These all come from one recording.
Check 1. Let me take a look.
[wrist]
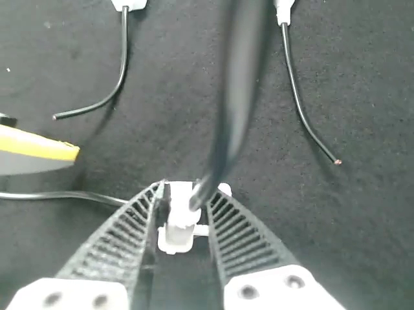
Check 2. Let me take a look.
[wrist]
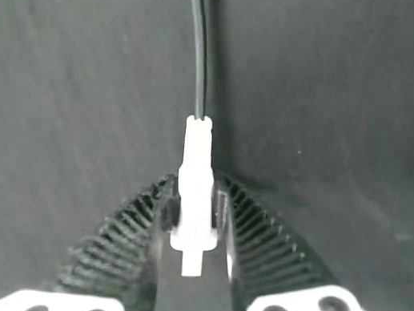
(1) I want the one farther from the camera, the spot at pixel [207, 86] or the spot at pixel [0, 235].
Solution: spot at pixel [0, 235]
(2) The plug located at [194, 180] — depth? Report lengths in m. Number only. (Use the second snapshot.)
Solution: 0.113
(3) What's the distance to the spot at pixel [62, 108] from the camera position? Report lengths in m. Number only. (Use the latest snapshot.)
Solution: 0.116
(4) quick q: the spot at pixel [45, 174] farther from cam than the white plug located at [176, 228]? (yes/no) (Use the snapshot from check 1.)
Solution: yes
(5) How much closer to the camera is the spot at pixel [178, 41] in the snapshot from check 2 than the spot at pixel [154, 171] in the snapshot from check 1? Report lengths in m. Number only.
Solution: 0.095
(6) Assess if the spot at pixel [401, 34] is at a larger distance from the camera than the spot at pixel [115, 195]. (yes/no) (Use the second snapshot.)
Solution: no
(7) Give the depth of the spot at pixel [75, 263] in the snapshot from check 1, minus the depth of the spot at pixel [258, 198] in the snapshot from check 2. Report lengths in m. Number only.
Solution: -0.027
